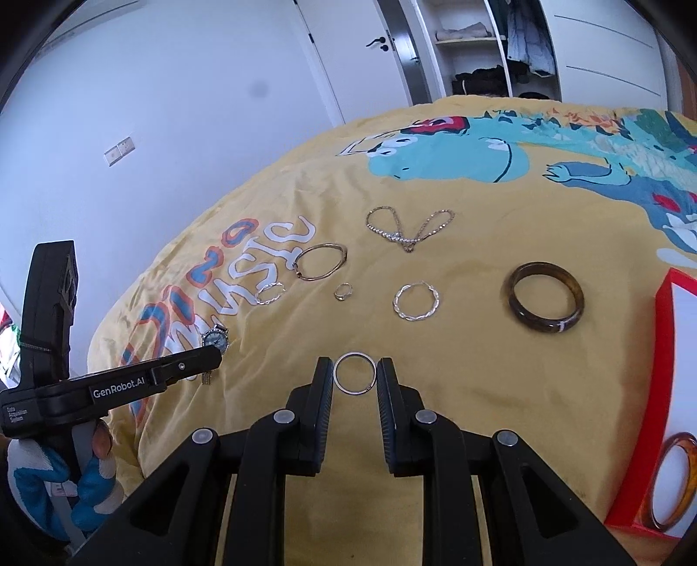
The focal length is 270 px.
Question: How far back from the lens is point (226, 261)?
a) 0.125 m
b) 0.391 m
c) 0.691 m
d) 0.221 m
Answer: b) 0.391 m

Question: How far back from the lens is point (458, 153)?
a) 0.427 m
b) 0.912 m
c) 0.624 m
Answer: a) 0.427 m

Question: How far back from the lens is point (473, 312)?
a) 0.847 m
b) 0.203 m
c) 0.327 m
d) 0.526 m
Answer: b) 0.203 m

Question: How far back from the lens is point (172, 230)?
a) 1.222 m
b) 1.951 m
Answer: a) 1.222 m

